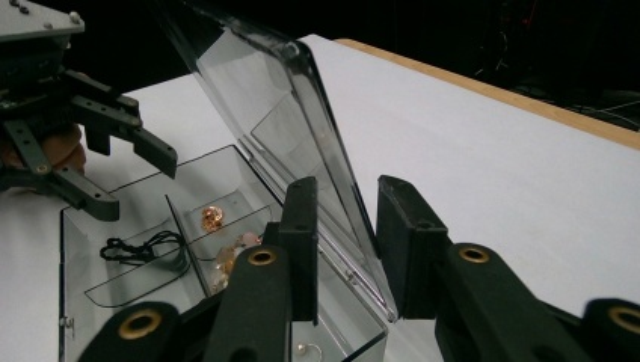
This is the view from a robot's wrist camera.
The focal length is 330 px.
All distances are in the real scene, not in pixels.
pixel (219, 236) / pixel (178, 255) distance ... 1.1 inches
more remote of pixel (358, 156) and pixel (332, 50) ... pixel (332, 50)
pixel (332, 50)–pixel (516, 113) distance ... 11.8 inches
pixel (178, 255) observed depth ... 8.2 inches
